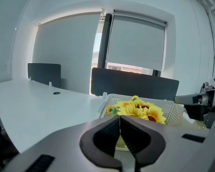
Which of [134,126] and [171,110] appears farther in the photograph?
[171,110]

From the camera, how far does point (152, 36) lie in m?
0.62

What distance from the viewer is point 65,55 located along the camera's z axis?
30.75 inches

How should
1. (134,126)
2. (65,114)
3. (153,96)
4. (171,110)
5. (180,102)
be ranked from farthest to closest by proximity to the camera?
1. (153,96)
2. (65,114)
3. (171,110)
4. (180,102)
5. (134,126)

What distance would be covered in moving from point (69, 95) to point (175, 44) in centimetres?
113.7

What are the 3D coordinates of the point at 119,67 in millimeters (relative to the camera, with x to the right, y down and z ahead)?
(145, -239, 846)

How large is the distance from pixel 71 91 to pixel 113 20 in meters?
0.95

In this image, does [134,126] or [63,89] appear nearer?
[134,126]

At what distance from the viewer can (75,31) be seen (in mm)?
698

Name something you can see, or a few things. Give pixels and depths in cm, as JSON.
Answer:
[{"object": "sunflowers", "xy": [140, 109], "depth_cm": 16.2}]

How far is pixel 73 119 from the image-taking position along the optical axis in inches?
13.01

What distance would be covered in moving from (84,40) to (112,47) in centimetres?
33.6

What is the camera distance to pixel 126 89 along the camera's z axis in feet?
1.81

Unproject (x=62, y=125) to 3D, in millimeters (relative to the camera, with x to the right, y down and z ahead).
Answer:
(-212, 181, 277)

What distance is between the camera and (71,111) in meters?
0.39

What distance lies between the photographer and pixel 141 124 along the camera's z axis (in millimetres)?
74

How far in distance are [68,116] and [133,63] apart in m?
0.77

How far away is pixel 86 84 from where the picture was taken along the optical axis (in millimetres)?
810
